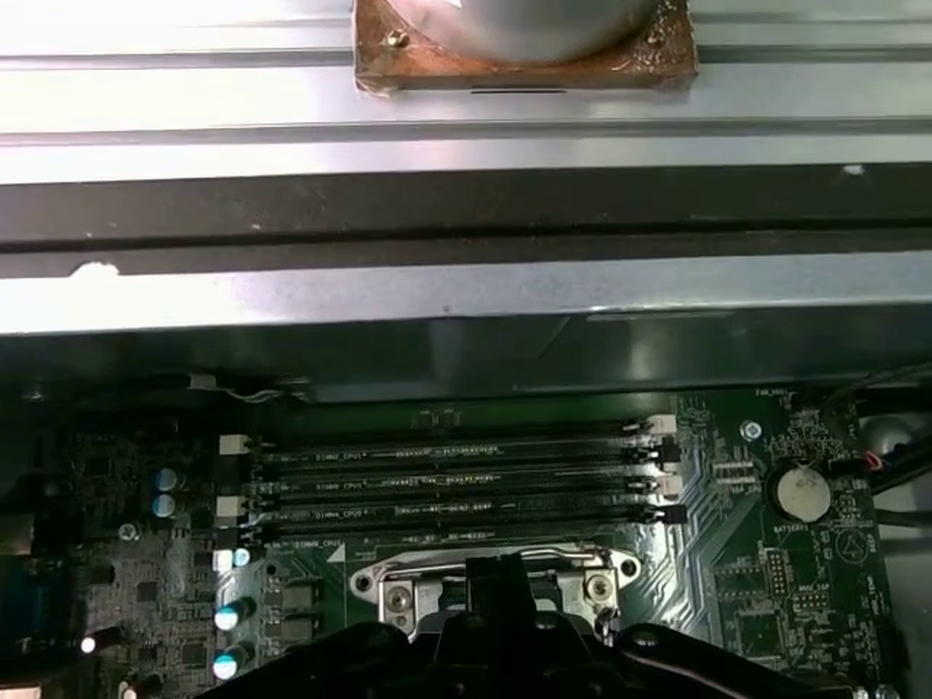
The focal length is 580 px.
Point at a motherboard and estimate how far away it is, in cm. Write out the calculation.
Location: (690, 513)
Edge pixels: (75, 550), (877, 536)
Size in the image = √((877 - 75)² + (550 - 536)²) = 802 px
True size ≈ 29.0 cm
Depth = focal length × true size / size in the image = 580 × 29.0 / 802 = 21.0 cm
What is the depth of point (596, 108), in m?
0.27
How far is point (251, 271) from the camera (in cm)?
6.8
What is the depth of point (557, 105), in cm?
26.8
